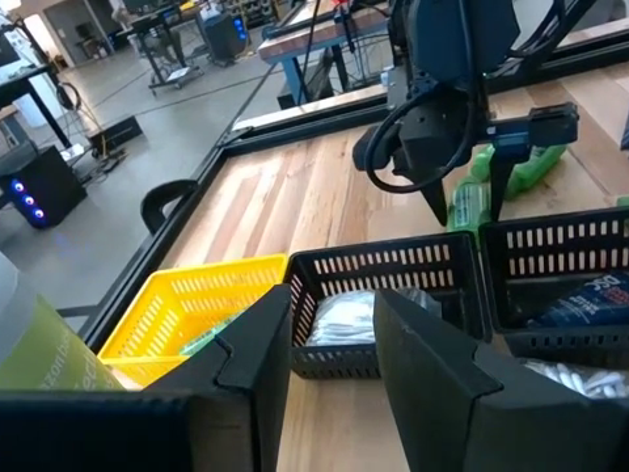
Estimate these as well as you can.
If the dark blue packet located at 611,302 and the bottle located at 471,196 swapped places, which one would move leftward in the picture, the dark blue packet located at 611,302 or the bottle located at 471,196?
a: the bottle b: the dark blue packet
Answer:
b
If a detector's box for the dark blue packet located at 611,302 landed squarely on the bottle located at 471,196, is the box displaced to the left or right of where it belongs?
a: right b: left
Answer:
b
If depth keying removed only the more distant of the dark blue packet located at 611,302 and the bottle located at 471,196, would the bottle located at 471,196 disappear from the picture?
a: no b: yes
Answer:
b
